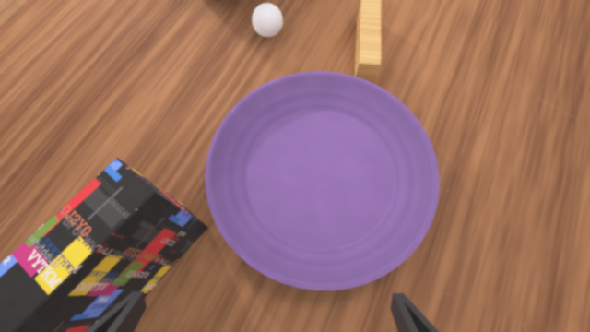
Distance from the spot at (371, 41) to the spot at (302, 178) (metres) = 0.130
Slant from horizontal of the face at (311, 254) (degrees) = 31
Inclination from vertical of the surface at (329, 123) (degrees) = 90
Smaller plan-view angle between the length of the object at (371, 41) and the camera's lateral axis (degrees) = 84
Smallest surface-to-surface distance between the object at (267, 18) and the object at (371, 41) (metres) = 0.069
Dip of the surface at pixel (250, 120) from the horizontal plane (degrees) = 32
